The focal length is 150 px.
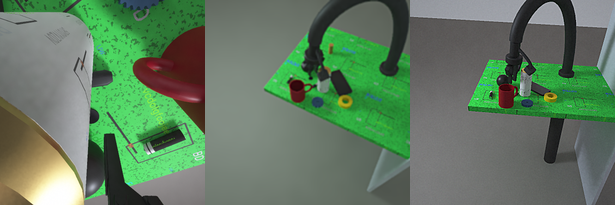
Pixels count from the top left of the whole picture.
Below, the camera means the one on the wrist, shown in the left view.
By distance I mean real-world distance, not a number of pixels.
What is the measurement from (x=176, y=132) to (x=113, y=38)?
136 mm

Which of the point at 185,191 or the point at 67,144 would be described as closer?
the point at 67,144

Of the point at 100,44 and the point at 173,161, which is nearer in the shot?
the point at 100,44

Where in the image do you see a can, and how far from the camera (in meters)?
[22, 108], 0.016 meters

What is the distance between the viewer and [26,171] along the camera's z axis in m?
0.01

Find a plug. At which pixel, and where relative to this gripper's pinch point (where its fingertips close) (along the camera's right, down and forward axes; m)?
(101, 78), offset (0.012, -0.055, 0.019)

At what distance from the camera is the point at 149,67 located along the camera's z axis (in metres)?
0.12

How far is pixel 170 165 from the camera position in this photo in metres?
0.23

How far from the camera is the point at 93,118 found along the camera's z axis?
17.6cm

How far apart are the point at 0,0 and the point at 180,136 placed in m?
0.22

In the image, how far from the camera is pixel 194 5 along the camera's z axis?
0.402 ft

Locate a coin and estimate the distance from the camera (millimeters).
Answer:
(93, 116), 175 millimeters

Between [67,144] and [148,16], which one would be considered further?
[148,16]

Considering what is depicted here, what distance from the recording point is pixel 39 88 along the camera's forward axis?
21 mm

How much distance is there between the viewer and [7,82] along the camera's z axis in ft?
0.05

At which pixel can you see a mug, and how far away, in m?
[198, 66], 0.096 m

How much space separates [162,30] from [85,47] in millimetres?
94

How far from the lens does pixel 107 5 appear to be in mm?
119

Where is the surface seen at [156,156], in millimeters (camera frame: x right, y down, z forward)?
(80, 80, 220)

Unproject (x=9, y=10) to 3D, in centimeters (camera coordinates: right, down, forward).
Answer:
(-7.7, -7.6, 11.6)

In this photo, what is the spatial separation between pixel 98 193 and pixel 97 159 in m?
0.16

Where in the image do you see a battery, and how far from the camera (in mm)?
[164, 142], 188 mm
